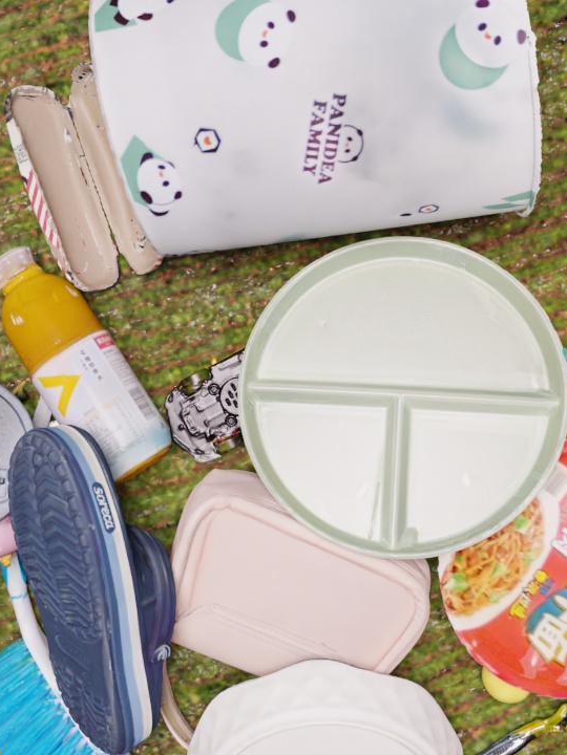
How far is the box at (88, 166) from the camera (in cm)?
71.7
